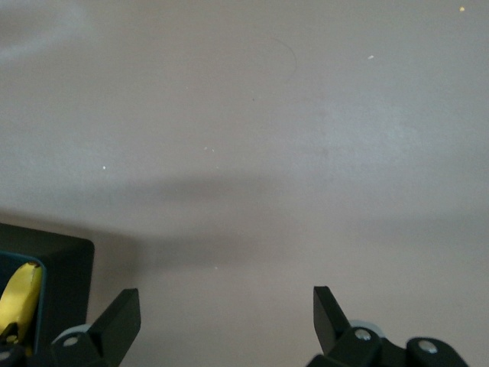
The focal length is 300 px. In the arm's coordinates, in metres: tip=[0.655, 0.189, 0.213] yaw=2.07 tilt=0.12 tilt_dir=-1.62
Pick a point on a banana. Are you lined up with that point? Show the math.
Banana: at (19, 300)
Where the gripper would land: (253, 222)
Offset right in the picture ≈ -0.275 m
Offset up in the picture ≈ -0.083 m
Picture right, in the arm's axes = (cos(yaw), sin(yaw)) = (cos(2.07), sin(2.07)) = (-0.479, 0.878)
Picture up, in the arm's axes = (-sin(yaw), cos(yaw)) = (-0.878, -0.479)
Move = offset right × picture right + offset up × picture up = -0.275 × (-0.479, 0.878) + (-0.083) × (-0.878, -0.479) = (0.205, -0.202) m
Goal = tip + move = (0.655, 0.189) + (0.205, -0.202) = (0.860, -0.013) m
Length of the move = √(0.205² + (-0.202)²) = 0.288 m
Lined up (within 0.02 m)? 0.288 ≥ 0.02, so no
